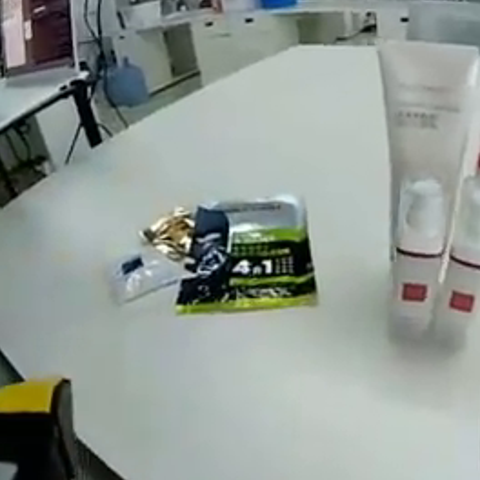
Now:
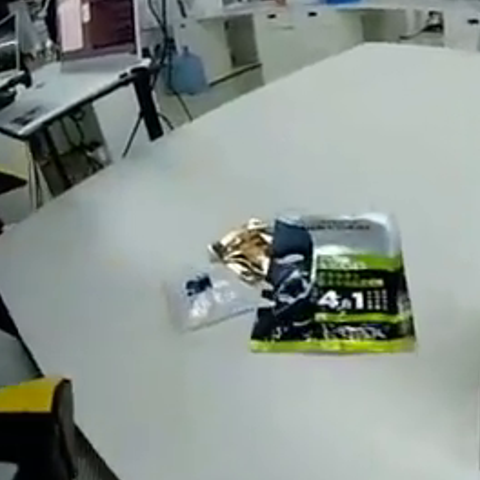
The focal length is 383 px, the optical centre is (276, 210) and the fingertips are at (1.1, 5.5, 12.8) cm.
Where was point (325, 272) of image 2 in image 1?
[239, 246]
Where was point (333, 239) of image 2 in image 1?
[247, 218]
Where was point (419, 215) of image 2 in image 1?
[327, 194]
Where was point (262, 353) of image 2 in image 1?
[185, 315]
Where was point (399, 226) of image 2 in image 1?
[305, 204]
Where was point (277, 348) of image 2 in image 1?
[197, 309]
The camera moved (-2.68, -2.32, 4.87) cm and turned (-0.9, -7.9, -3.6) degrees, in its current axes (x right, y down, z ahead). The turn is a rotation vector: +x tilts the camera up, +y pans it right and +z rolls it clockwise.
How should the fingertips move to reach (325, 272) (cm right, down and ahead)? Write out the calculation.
Same point in image 1: (239, 246)
Lens distortion: small
Corrected for the turn = (239, 246) rotated by (0.9, 7.9, 3.6) degrees = (290, 239)
Disparity in x = 290 − 325 = -35 px
Pixels from centre = 290 − 276 = 14 px
Depth = (focal length × move right − pixels from centre × move ahead) / disparity = (383 × (-2.68) − 14 × 4.87) / (-35) = (-1026.44 − 68.18) / (-35) = -1094.62 / (-35) = 31.3 cm
Right of the camera = (x − centre x) × depth / focal length = (325 − 276) × 31.3 / 383 = 4.0 cm
Down from the camera = (y − centre y) × depth / focal length = (272 − 210) × 31.3 / 383 = 5.1 cm
Offset = (right, down, depth) − fingertips = (4.0, 5.1, 31.3) − (1.1, 5.5, 12.8) = (2.9, -0.4, 18.5) cm
If I closed now, would that point be between the fingertips? no
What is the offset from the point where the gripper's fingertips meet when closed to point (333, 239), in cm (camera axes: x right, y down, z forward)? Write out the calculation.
Same point in image 1: (247, 218)
Lens distortion: small
Corrected for the turn = (247, 218) rotated by (0.9, 7.9, 3.6) degrees = (300, 212)
Disparity in x = 300 − 333 = -33 px
Pixels from centre = 300 − 276 = 24 px
Depth = (focal length × move right − pixels from centre × move ahead) / disparity = (383 × (-2.68) − 24 × 4.87) / (-33) = (-1026.44 − 116.88) / (-33) = -1143.32 / (-33) = 34.6 cm
Right of the camera = (x − centre x) × depth / focal length = (333 − 276) × 34.6 / 383 = 5.1 cm
Down from the camera = (y − centre y) × depth / focal length = (239 − 210) × 34.6 / 383 = 2.6 cm
Offset = (right, down, depth) − fingertips = (5.1, 2.6, 34.6) − (1.1, 5.5, 12.8) = (4.0, -2.9, 21.8) cm
If I closed now, would that point be between the fingertips? no
